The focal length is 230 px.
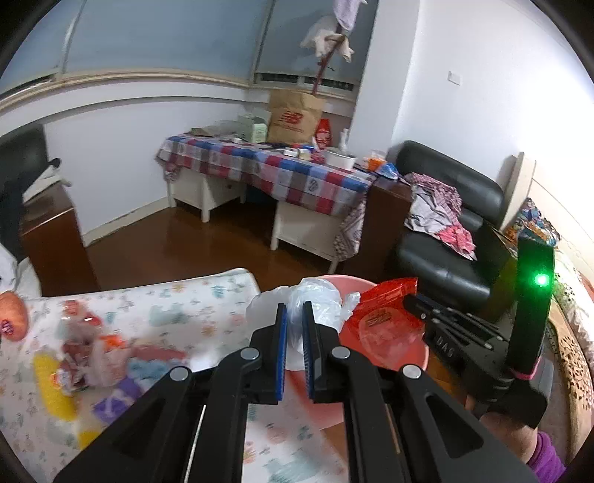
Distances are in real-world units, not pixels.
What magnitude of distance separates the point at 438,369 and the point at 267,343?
3.566 feet

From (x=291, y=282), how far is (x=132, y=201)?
116.9 cm

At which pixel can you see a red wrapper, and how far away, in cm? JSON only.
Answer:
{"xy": [382, 316], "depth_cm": 22.3}

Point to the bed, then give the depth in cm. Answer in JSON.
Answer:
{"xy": [186, 312], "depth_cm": 30.0}

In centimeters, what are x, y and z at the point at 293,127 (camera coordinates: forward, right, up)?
(123.8, -1.3, 75.1)

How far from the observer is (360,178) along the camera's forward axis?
0.992 m

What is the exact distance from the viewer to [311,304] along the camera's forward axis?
123mm

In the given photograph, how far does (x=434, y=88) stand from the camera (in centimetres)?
101.7

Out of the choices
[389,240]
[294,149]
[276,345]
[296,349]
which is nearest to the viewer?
[276,345]

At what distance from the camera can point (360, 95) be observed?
3.918 ft

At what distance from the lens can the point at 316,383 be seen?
0.223 feet

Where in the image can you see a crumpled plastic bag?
(316, 301)

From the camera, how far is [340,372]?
0.073 m

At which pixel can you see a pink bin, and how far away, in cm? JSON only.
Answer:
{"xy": [390, 353], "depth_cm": 21.4}

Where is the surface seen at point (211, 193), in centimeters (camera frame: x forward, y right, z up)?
(137.9, -54.2, 37.8)

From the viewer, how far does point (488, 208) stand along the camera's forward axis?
1034 mm

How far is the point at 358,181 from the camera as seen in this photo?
3.088 ft

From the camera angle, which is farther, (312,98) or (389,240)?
(312,98)

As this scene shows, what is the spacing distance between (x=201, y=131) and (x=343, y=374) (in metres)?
1.611

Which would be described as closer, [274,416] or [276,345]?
[276,345]

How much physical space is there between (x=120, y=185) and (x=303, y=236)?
1.181m
